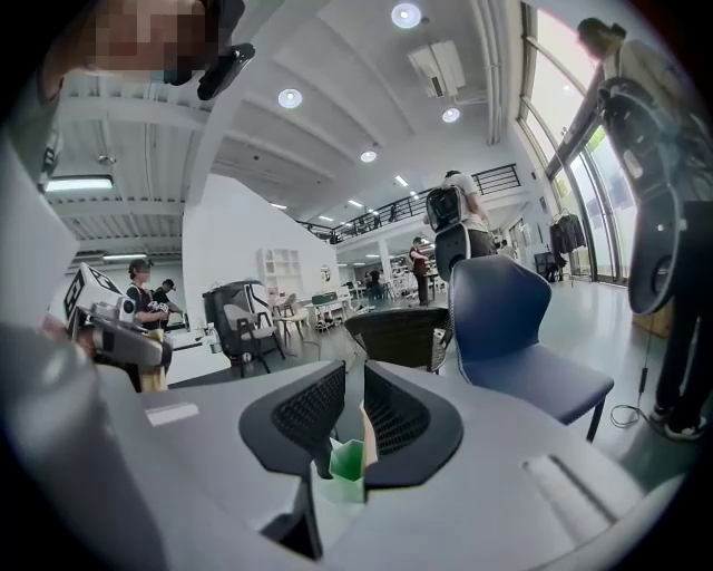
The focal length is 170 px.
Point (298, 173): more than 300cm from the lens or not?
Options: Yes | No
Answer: Yes
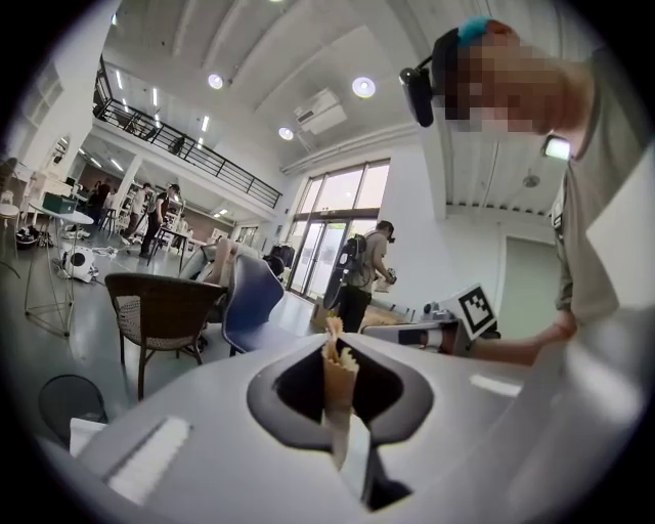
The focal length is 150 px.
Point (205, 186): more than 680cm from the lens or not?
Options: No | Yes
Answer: No
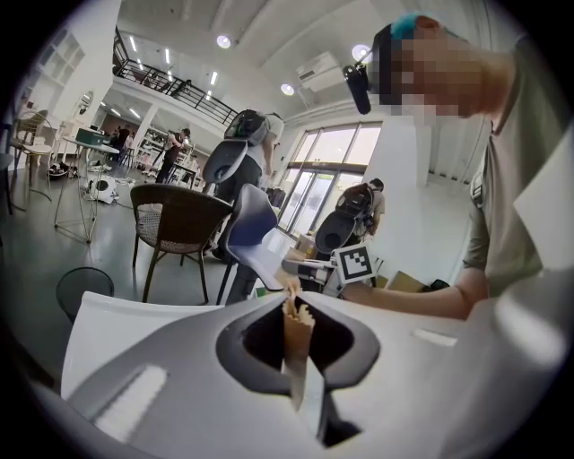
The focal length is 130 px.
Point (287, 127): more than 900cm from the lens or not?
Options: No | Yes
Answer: No
